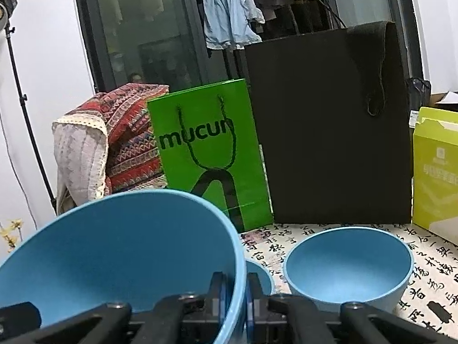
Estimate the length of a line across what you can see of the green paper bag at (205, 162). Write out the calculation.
Real size ≈ 17.5 cm
Edges: (164, 172), (260, 150)
Apparent size = √((260 - 164)² + (172 - 150)²) = 98 px
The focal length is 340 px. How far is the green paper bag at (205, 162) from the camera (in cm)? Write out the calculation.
Depth = focal length × real size / apparent size = 340 × 17.5 / 98 = 60.7 cm
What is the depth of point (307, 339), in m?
0.072
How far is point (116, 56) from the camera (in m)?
1.868
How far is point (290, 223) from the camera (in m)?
0.643
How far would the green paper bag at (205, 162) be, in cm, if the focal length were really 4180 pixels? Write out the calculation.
Depth = focal length × real size / apparent size = 4180 × 17.5 / 98 = 746.4 cm
